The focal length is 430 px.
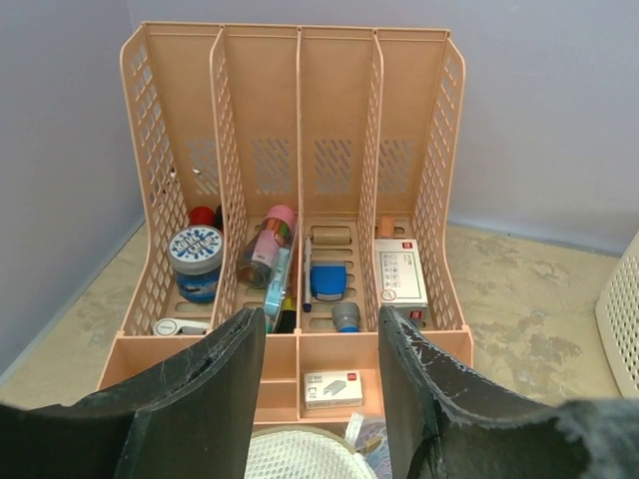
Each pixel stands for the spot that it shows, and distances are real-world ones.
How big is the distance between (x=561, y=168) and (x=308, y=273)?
372 millimetres

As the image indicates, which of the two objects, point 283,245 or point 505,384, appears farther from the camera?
point 283,245

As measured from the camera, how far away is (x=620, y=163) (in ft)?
1.77

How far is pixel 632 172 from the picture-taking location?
1.781ft

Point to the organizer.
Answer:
(297,150)

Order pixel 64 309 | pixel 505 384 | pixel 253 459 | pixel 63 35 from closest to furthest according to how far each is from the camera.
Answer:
pixel 253 459, pixel 505 384, pixel 63 35, pixel 64 309

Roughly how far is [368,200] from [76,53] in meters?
0.38

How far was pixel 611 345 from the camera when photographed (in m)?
0.47

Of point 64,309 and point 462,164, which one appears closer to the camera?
point 64,309

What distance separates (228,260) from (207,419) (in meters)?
0.41

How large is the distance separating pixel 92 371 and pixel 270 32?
403 mm

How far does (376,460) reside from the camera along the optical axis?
353 mm

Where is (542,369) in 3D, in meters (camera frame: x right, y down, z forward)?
(0.252, 0.147, 0.468)

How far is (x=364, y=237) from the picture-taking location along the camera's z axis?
0.54 m

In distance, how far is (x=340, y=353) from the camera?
0.41 m

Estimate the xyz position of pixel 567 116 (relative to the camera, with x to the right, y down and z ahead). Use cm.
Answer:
(31.1, -15.5, 52.1)

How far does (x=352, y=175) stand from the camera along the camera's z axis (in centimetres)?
57.7

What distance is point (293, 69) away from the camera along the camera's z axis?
479 millimetres
